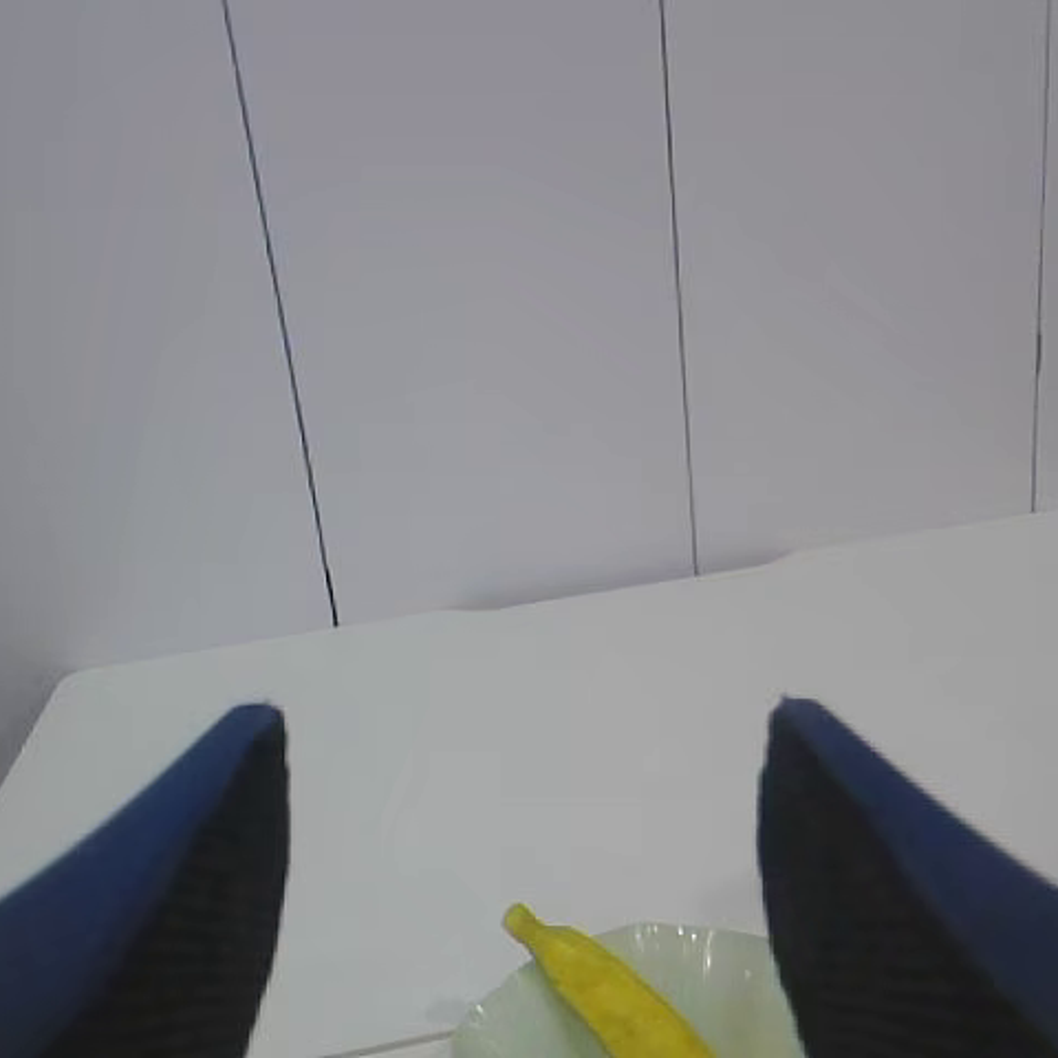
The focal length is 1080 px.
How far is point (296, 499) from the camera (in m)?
1.09
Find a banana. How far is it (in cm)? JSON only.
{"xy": [629, 1019], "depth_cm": 53.0}
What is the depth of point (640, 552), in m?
1.16
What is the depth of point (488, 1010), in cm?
53.9
